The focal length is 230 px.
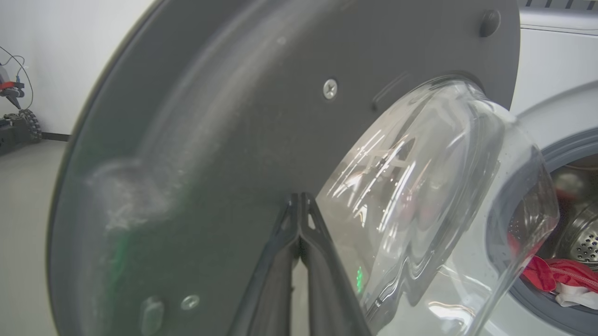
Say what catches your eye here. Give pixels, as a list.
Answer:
- washing machine door (233, 140)

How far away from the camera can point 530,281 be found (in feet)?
1.31

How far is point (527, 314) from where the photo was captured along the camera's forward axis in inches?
15.20

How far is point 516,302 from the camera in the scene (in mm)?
397

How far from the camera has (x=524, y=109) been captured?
33.0 centimetres

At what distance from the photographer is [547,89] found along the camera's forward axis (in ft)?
1.01

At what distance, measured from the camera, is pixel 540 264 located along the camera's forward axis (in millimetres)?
412
